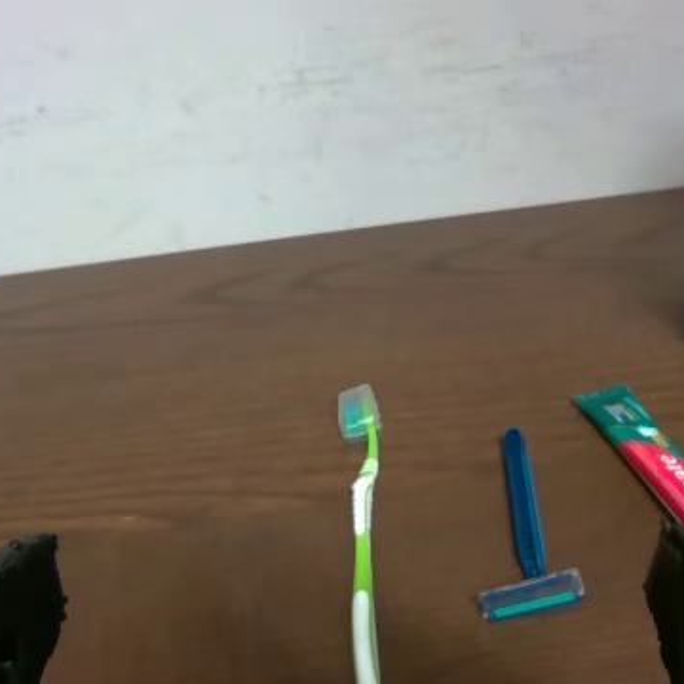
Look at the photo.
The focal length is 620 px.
Turned a quarter turn counterclockwise, would the green-handled toothbrush located at [358, 399] sit above the toothpaste tube located at [610, 407] in the picture?
=> No.
If the image were flipped only top to bottom, which side of the toothpaste tube located at [610, 407] would the green-handled toothbrush located at [358, 399] be on, right or left?
=> Left.
